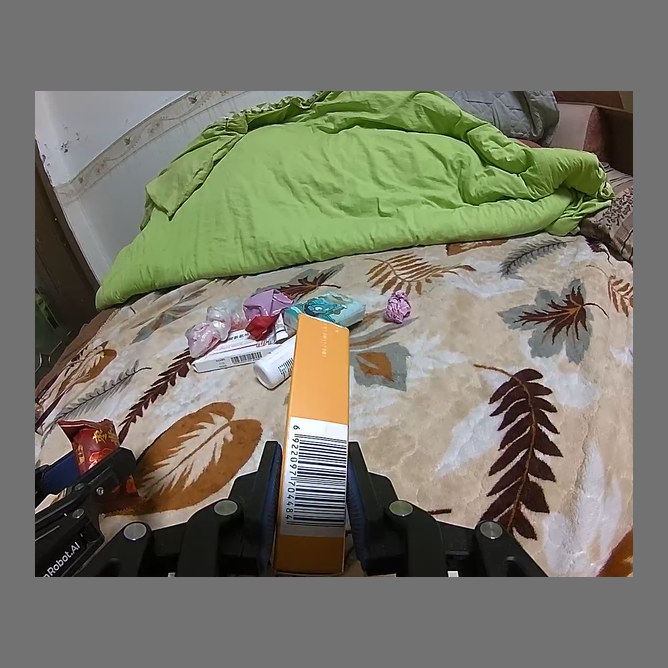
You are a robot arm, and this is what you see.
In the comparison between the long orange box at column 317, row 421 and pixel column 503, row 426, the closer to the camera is the long orange box at column 317, row 421.
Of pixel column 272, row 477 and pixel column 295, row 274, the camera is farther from pixel column 295, row 274.
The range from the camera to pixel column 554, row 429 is sixteen centimetres.
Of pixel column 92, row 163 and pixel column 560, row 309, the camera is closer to pixel column 560, row 309.
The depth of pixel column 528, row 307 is twenty-nine centimetres.
